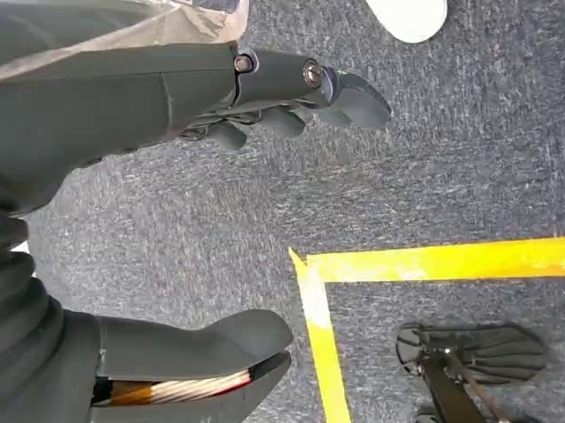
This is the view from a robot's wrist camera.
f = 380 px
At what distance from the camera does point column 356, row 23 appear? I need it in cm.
64.2
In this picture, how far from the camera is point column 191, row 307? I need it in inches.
40.4
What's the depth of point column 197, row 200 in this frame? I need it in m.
0.936
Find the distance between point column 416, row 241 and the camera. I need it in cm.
65.8
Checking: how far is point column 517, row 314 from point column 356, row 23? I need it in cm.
55.1
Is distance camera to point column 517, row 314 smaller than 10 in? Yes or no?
no
